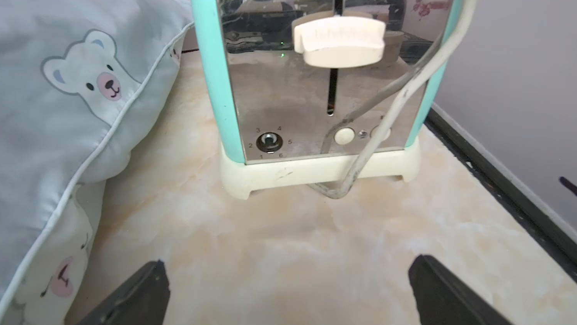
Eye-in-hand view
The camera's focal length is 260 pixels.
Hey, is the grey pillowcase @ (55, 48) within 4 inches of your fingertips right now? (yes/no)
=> no
